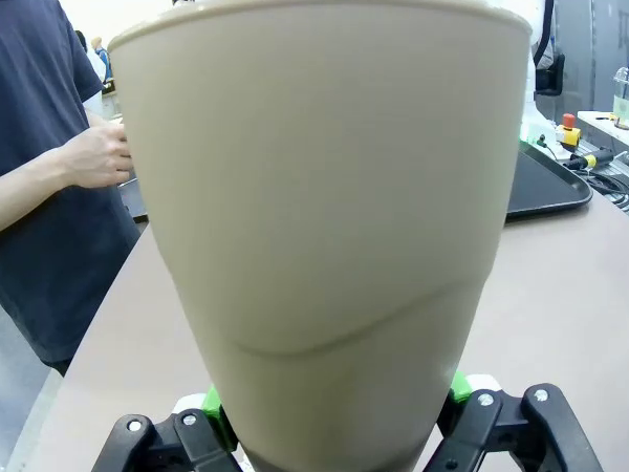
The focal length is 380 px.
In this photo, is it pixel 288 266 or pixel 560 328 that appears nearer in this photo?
pixel 288 266

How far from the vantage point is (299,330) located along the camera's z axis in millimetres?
62

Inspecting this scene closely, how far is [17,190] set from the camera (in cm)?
37.4

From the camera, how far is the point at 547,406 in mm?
79

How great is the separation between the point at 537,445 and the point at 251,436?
0.252ft

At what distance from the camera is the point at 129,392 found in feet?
0.761

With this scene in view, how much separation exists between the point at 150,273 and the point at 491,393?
1.138 ft

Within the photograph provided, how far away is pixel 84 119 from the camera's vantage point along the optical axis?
55.5cm

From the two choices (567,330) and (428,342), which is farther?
(567,330)

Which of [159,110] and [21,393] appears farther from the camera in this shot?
[21,393]

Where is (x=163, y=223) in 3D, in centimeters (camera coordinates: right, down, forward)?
(-2.6, -0.2, 6.1)

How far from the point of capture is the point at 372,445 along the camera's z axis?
0.276ft

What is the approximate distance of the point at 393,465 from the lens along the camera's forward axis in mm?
95

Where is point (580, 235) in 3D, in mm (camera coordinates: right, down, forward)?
(278, -1, 329)

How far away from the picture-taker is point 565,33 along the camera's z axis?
9.290 ft

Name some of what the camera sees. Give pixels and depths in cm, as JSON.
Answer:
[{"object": "cup", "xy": [330, 227], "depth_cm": 5.2}]

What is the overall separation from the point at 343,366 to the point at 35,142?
557mm

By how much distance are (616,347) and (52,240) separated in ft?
2.162
